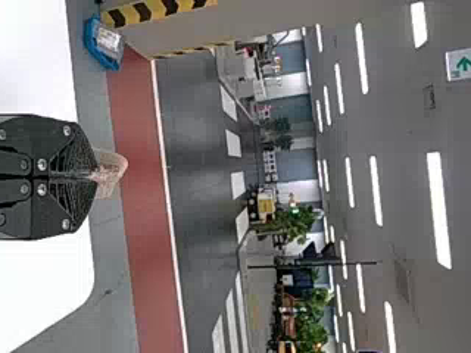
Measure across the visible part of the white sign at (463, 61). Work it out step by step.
Physical size ≈ 22.4 cm
Endpoints: (462, 49), (466, 78)
Apparent size = sqrt((466 - 462)^2 + (78 - 49)^2) = 29 px
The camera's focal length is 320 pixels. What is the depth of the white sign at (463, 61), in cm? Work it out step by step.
Distance = focal length * physical size / apparent size = 320 * 22.4 / 29 = 247.2 cm
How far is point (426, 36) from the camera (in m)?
3.308
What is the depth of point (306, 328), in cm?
973.8
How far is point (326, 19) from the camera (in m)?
2.477
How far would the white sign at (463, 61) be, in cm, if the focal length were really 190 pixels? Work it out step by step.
Distance = focal length * physical size / apparent size = 190 * 22.4 / 29 = 146.8 cm
